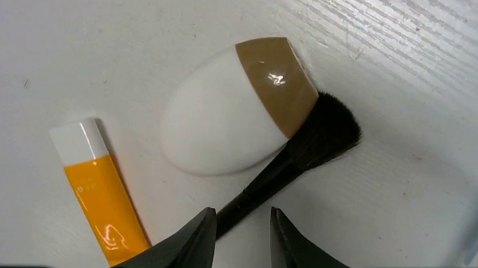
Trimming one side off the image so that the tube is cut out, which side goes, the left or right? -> left
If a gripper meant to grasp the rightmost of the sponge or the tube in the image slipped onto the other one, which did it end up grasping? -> the tube
